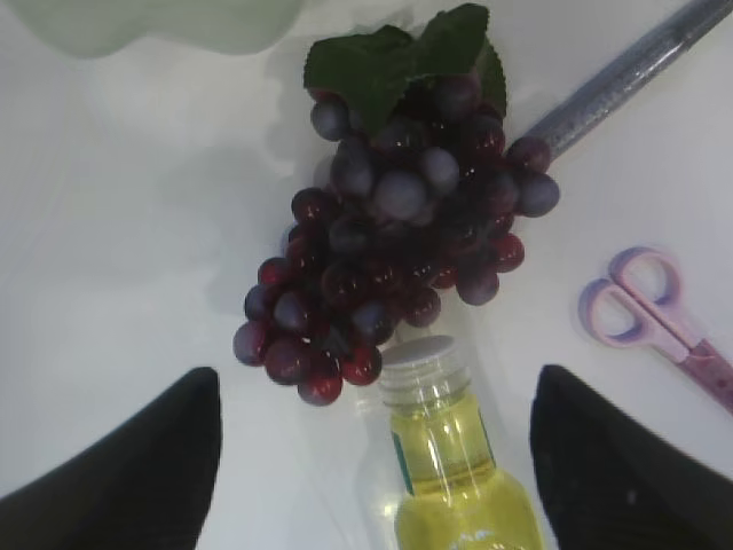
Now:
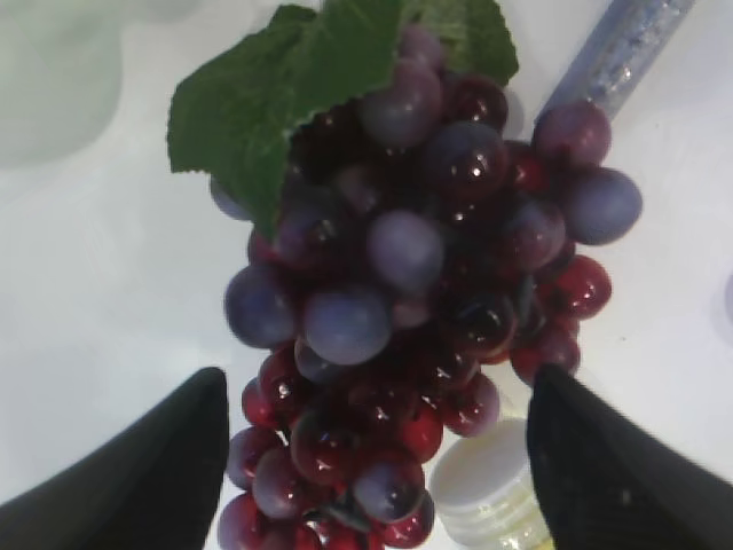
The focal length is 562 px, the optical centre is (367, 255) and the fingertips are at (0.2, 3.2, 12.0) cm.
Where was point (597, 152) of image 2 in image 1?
[542, 167]
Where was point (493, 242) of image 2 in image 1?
[477, 193]
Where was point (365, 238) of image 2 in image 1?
[419, 158]
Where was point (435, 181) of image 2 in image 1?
[464, 142]
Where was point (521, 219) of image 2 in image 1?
[500, 182]
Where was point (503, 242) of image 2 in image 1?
[484, 193]
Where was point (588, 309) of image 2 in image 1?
[509, 265]
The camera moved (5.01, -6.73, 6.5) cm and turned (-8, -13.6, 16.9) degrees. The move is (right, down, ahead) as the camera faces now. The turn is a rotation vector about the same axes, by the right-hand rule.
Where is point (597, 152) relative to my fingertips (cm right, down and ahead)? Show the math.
Match in image 1: (542, 167)
Lens distortion: small
Without the rotation = (542, 167) rotated by (8, 13.6, -16.9) degrees = (660, -6)
Shift in y = -6 - 152 = -158 px
Pixels from centre = -6 - 255 = -261 px
Depth = (focal length * move down - pixels from centre * move ahead) / shift = (562 * (-6.73) - (-261) * 6.5) / (-158) = (-3782.26 - (-1696.5)) / (-158) = -2085.76 / (-158) = 13.2 cm
Right of the camera = (x - centre x) * depth / focal length = (597 - 367) * 13.2 / 562 = 5.4 cm
Down from the camera = (y - centre y) * depth / focal length = (152 - 255) * 13.2 / 562 = -2.4 cm
From the fingertips = (right, down, depth) - fingertips = (5.4, -2.4, 13.2) - (0.2, 3.2, 12.0) = (5.2, -5.6, 1.2) cm
If I closed now, would that point be between the fingertips? no
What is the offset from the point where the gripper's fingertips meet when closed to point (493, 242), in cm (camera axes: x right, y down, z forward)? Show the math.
Match in image 1: (477, 193)
Lens distortion: small
Without the rotation = (477, 193) rotated by (8, 13.6, -16.9) degrees = (591, 51)
Shift in y = 51 - 242 = -191 px
Pixels from centre = 51 - 255 = -204 px
Depth = (focal length * move down - pixels from centre * move ahead) / shift = (562 * (-6.73) - (-204) * 6.5) / (-191) = (-3782.26 - (-1326)) / (-191) = -2456.26 / (-191) = 12.9 cm
Right of the camera = (x - centre x) * depth / focal length = (493 - 367) * 12.9 / 562 = 2.9 cm
Down from the camera = (y - centre y) * depth / focal length = (242 - 255) * 12.9 / 562 = -0.3 cm
From the fingertips = (right, down, depth) - fingertips = (2.9, -0.3, 12.9) - (0.2, 3.2, 12.0) = (2.7, -3.5, 0.9) cm
If I closed now, would that point be between the fingertips? no
